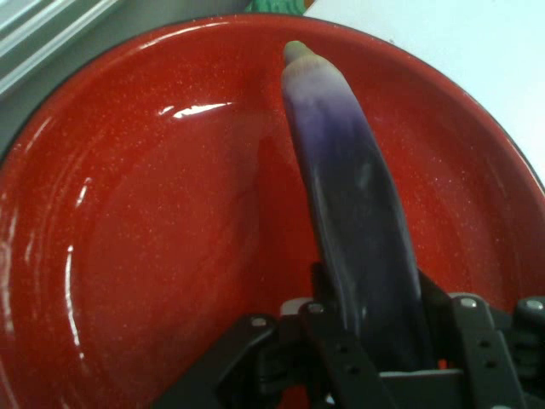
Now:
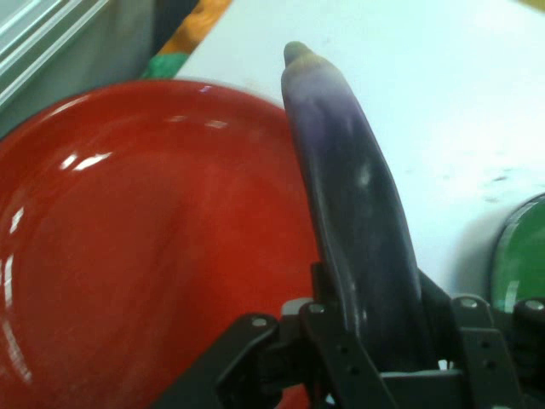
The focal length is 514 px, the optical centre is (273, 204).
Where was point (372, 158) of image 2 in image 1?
moved
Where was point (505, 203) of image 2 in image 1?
out of view
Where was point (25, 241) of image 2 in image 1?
[98, 202]
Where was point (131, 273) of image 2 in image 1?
[224, 267]
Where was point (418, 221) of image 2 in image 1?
out of view
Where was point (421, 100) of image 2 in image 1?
out of view
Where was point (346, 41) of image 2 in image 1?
out of view
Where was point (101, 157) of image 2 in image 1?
[206, 106]
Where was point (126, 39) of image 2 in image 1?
out of view
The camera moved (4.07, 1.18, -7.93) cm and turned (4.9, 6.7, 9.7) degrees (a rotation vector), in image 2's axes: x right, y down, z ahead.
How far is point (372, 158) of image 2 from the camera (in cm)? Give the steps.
Match in image 1: it moved, so can't triangulate
Depth by eye ≈ 16.1 cm
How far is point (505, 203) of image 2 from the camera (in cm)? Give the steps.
Match in image 1: out of view, so can't triangulate
Depth by eye ≈ 40.0 cm
